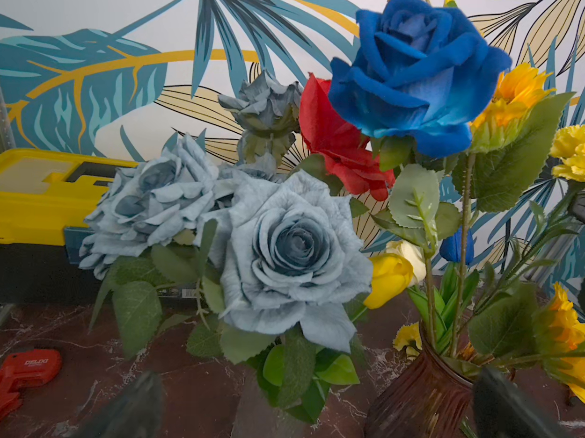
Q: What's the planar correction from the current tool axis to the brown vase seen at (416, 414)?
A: right: 4.3 in; down: 10.4 in
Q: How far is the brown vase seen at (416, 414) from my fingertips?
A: 12.7 in
